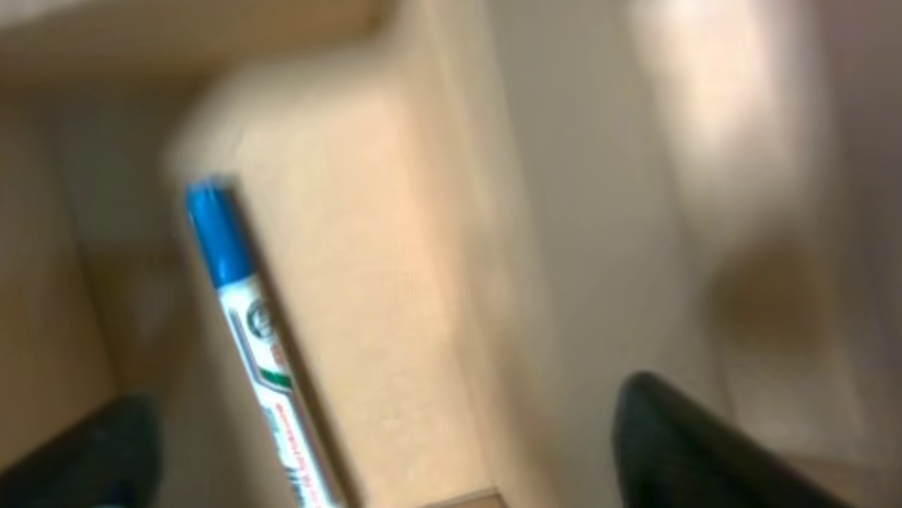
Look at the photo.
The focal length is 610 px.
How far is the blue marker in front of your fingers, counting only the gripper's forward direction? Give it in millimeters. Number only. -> 142
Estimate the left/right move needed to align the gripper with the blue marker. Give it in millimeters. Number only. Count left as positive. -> 65
